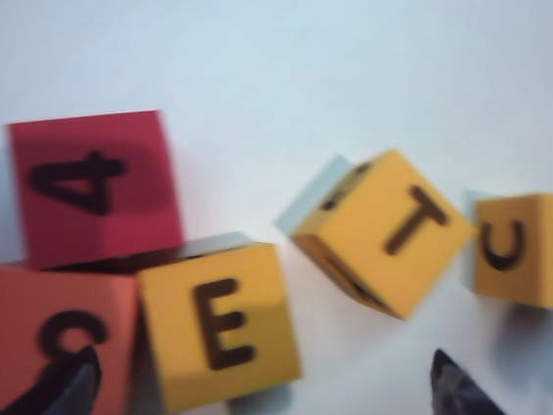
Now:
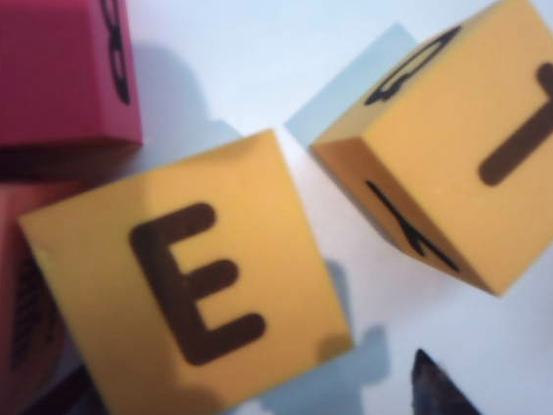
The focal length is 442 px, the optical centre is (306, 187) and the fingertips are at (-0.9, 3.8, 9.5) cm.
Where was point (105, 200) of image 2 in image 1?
[178, 274]
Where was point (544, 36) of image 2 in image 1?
[411, 171]
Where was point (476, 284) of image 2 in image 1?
[393, 315]
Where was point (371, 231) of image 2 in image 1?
[334, 289]
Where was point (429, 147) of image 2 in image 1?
[355, 237]
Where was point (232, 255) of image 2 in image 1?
[241, 309]
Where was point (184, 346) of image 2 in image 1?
[209, 358]
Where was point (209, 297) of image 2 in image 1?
[225, 332]
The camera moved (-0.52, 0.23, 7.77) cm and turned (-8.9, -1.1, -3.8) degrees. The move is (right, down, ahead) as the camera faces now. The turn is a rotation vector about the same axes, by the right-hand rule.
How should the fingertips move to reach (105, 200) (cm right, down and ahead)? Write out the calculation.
Match in image 1: (178, 274)
Lens distortion: small
With the camera's turn undone = (178, 274) rotated by (8.9, 1.1, 3.8) degrees = (186, 196)
Disparity in x = 186 − 105 = 81 px
Pixels from centre = 186 − 306 = -120 px
Depth = (focal length × move right − pixels from centre × move ahead) ÷ disparity = (442 × (-0.52) − (-120) × 7.77) ÷ 81 = (-229.84 − (-932.4)) ÷ 81 = 702.56 ÷ 81 = 8.7 cm
Right of the camera = (x − centre x) × depth ÷ focal length = (105 − 306) × 8.7 ÷ 442 = -4.0 cm
Down from the camera = (y − centre y) × depth ÷ focal length = (200 − 187) × 8.7 ÷ 442 = 0.3 cm
Offset = (right, down, depth) − fingertips = (-4.0, 0.3, 8.7) − (-0.9, 3.8, 9.5) = (-3.1, -3.5, -0.8) cm
If I closed now, would that point be between the fingertips? no
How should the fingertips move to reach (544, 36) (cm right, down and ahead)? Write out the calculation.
Match in image 1: (411, 171)
Lens distortion: small
With the camera's turn undone = (411, 171) rotated by (8.9, 1.1, 3.8) degrees = (425, 109)
Disparity in x = 425 − 544 = -119 px
Pixels from centre = 425 − 306 = 119 px
Depth = (focal length × move right − pixels from centre × move ahead) ÷ disparity = (442 × (-0.52) − 119 × 7.77) ÷ (-119) = (-229.84 − 924.63) ÷ (-119) = -1154.47 ÷ (-119) = 9.7 cm
Right of the camera = (x − centre x) × depth ÷ focal length = (544 − 306) × 9.7 ÷ 442 = 5.2 cm
Down from the camera = (y − centre y) × depth ÷ focal length = (36 − 187) × 9.7 ÷ 442 = -3.3 cm
Offset = (right, down, depth) − fingertips = (5.2, -3.3, 9.7) − (-0.9, 3.8, 9.5) = (6.1, -7.1, 0.2) cm
If I closed now, would that point be between the fingertips? no
